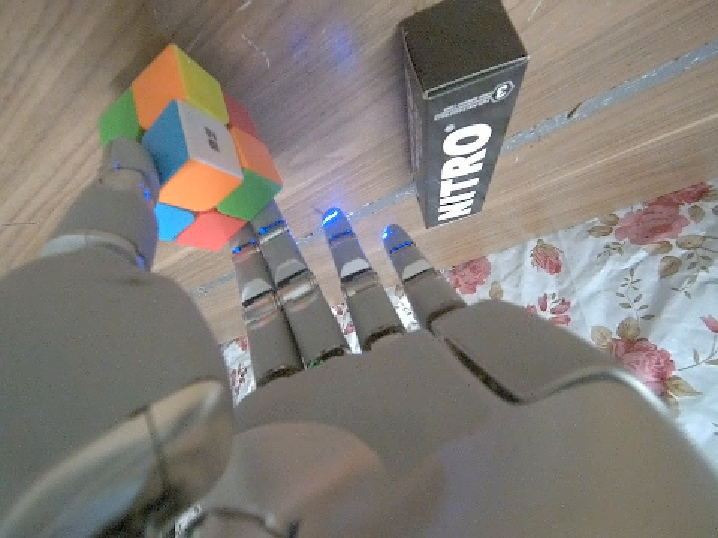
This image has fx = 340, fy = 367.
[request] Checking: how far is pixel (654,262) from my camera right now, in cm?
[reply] 42.4
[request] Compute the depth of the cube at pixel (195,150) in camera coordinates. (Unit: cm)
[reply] 10.8
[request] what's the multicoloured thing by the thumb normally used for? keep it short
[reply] Solving as a twisty puzzle
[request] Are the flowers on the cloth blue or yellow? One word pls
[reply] Pink
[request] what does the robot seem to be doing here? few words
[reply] Grasping a puzzle cube
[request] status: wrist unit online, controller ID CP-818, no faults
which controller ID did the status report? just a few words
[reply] CP-818
